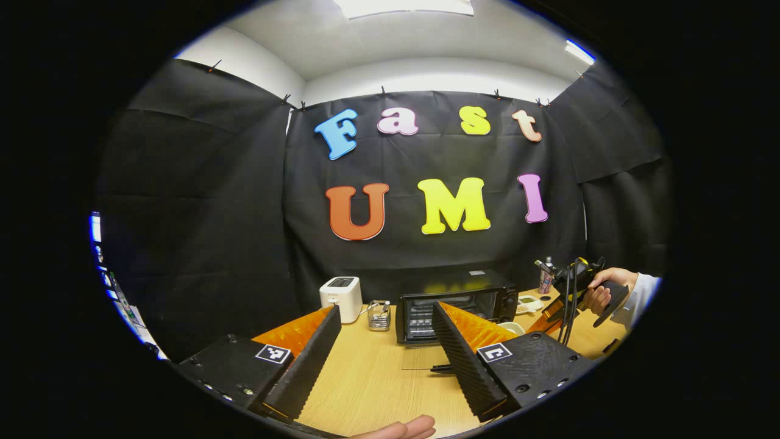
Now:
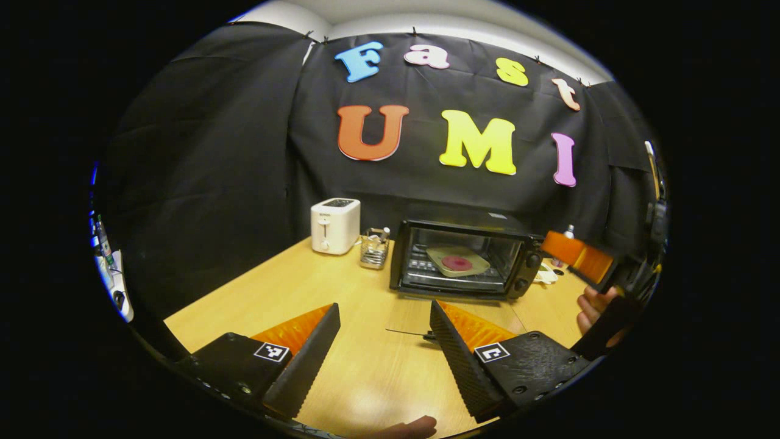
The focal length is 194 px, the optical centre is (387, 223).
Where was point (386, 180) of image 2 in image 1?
[378, 253]
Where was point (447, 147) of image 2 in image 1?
[427, 217]
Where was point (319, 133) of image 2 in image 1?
[311, 216]
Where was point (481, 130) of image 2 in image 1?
[454, 194]
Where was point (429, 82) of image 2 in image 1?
[403, 153]
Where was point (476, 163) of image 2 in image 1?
[454, 227]
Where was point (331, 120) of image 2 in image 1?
[321, 202]
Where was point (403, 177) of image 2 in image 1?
[392, 249]
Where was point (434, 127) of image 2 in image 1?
[413, 200]
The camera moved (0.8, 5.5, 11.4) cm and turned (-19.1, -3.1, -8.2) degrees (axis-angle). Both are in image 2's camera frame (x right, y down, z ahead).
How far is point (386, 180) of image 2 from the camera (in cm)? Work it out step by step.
Match in image 1: (378, 253)
Lens distortion: small
Corrected for the turn = (378, 253) rotated by (19.1, 3.1, 8.2) degrees = (389, 187)
Parallax in y = 187 - 180 = 7 px, too small to triangulate
Depth ≈ 76.1 cm
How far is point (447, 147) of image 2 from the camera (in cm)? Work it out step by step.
Match in image 1: (427, 217)
Lens distortion: too large to triangulate
Depth ≈ 69.9 cm
